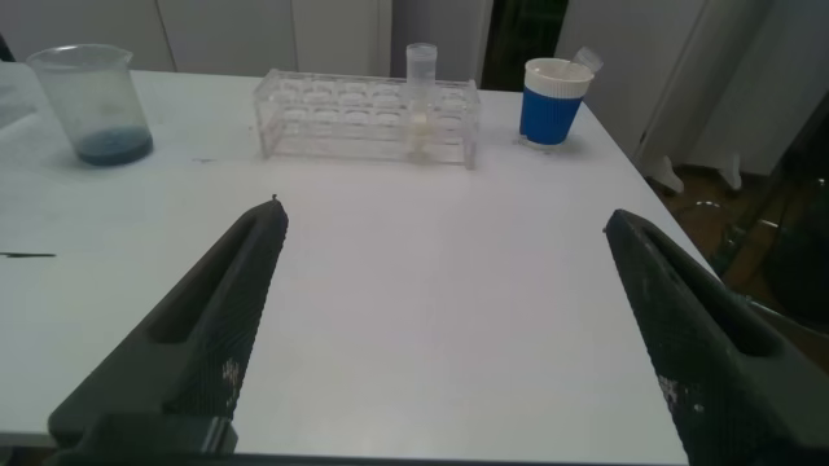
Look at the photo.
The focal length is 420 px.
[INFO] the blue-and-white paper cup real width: 6.3 centimeters
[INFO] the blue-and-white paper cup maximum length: 10.0 centimeters
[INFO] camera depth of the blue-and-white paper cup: 49.9 centimeters
